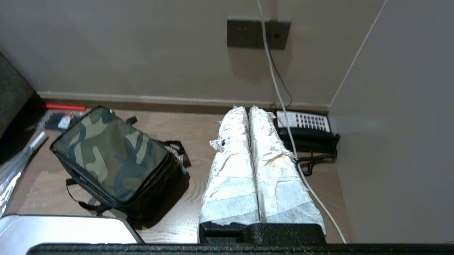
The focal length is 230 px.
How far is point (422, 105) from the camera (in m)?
0.441
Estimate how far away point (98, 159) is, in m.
0.619
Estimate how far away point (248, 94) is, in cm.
86.6
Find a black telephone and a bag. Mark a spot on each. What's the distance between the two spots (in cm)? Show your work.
Black telephone: pixel (314, 138), depth ≈ 81.2 cm
Bag: pixel (122, 165), depth ≈ 61.3 cm
Offset across the image ≈ 59.6 cm
Depth offset = 81.2 - 61.3 = 19.9 cm
Total distance = sqrt(offset across the image^2 + depth offset^2) = sqrt(59.6^2 + 19.9^2) = 62.8 cm
